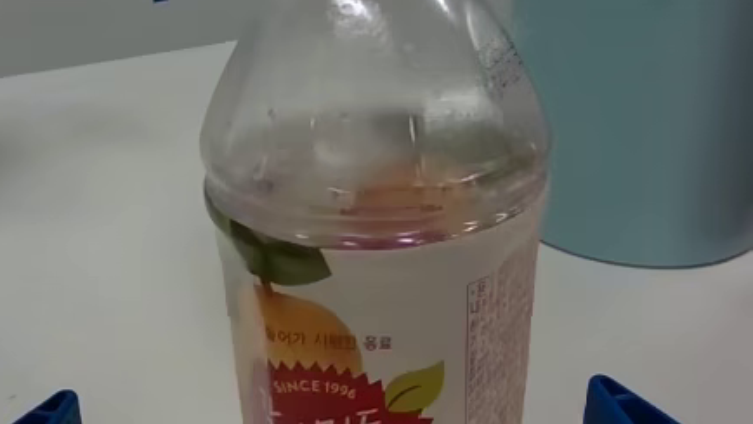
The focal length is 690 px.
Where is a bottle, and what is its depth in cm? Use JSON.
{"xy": [375, 256], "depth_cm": 11.0}
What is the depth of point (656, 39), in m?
0.31
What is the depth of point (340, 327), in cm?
11.7
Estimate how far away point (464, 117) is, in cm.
11.2
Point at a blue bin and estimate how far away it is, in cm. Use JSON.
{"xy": [641, 23], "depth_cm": 30.9}
